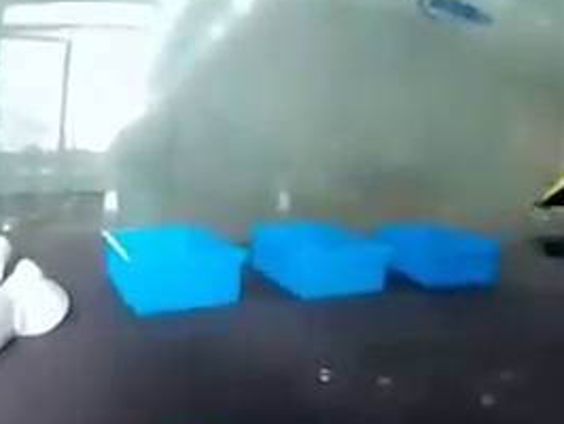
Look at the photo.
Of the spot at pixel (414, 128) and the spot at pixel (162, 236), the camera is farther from the spot at pixel (414, 128).
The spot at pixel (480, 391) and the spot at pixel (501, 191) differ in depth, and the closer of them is the spot at pixel (480, 391).
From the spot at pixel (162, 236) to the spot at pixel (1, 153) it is 14.3in.
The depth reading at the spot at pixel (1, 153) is 25.3in.
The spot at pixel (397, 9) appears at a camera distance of 33.6in.
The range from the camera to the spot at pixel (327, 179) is 33.6in.
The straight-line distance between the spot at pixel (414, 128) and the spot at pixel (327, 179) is 9.0in.
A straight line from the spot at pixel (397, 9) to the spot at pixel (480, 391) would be 31.9in long.
